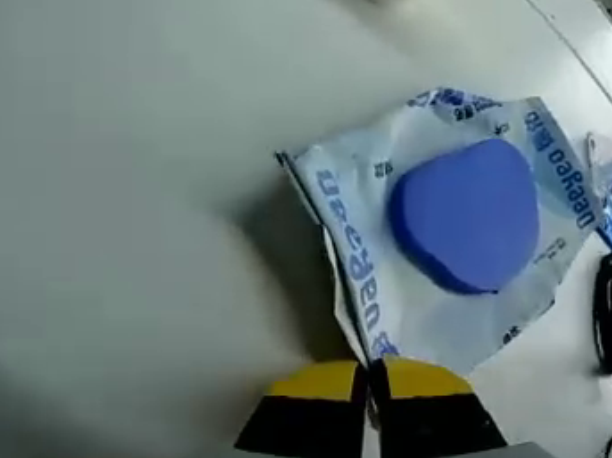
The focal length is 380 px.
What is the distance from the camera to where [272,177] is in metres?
0.142

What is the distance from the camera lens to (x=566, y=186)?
172mm

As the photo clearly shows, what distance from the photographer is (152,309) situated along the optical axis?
0.371 feet

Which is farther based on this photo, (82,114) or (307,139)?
(307,139)

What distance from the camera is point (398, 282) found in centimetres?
14.0

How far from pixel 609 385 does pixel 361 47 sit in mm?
309

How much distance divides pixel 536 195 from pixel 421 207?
85 mm

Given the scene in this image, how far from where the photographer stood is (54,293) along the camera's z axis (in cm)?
10.0

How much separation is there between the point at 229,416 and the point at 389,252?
0.084 m

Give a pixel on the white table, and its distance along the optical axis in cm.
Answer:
(57,125), 11.1 cm

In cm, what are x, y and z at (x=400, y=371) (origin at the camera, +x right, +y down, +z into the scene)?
(2.6, 4.2, 10.1)

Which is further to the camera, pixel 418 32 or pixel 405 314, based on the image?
pixel 418 32

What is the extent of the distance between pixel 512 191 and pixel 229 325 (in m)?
0.147

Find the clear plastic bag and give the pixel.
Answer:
[441, 236]

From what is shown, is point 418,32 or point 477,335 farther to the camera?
point 418,32

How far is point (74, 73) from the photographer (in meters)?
0.116

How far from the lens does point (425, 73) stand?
7.78 inches

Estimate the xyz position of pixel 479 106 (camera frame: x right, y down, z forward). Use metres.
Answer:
(0.091, -0.065, 0.177)

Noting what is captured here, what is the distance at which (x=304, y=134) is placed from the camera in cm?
15.2
